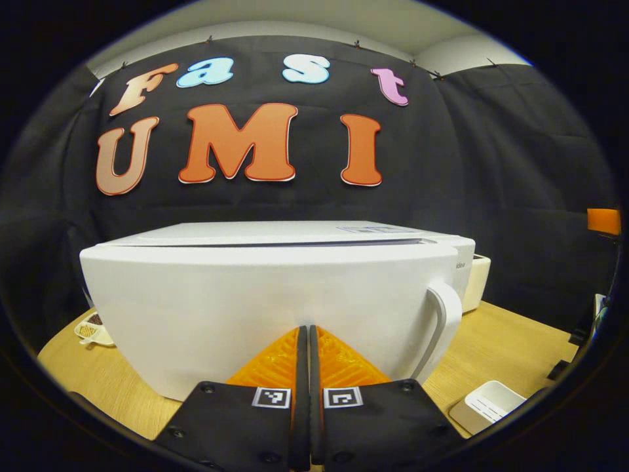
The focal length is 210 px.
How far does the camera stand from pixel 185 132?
51.9 cm

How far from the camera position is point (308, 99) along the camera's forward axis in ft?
2.020

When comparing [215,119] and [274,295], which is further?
[215,119]

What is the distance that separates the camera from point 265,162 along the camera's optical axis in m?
0.619

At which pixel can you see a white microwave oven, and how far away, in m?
[278, 301], 0.131 m

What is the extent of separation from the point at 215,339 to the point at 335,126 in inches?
30.26

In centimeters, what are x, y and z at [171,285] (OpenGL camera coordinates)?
(-9.8, -3.9, -11.6)

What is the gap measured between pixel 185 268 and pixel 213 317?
0.143ft

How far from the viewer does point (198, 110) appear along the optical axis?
1.689 ft

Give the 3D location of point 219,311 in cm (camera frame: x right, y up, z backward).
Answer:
(-6.4, -5.9, -12.4)

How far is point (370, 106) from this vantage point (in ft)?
2.227

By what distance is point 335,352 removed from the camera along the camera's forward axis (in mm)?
105

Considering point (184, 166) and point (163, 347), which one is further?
point (184, 166)

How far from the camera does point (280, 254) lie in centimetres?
13.3

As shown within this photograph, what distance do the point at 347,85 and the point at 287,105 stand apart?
0.971 ft

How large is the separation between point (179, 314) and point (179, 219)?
0.577 meters

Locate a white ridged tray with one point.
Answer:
(487, 406)

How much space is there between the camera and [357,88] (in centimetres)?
65.4
